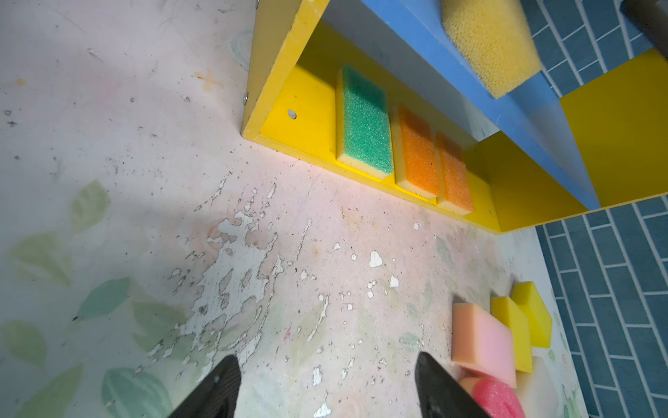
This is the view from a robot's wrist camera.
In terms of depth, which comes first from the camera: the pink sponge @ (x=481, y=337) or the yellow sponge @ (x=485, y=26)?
the yellow sponge
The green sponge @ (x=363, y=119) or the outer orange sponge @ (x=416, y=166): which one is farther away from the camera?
the outer orange sponge
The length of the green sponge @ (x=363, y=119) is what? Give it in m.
0.114 meters
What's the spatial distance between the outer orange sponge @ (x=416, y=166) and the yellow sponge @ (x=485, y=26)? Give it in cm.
16.8 centimeters
